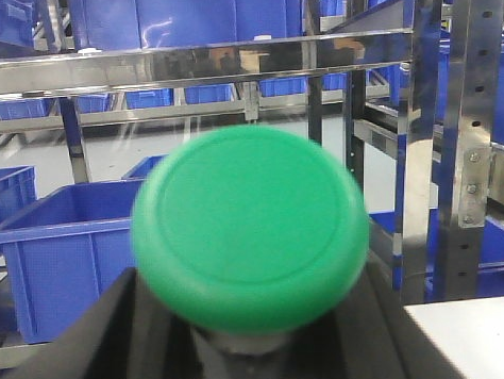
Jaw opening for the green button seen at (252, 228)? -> 3.7 cm
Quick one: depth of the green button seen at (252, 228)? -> 8.1 cm
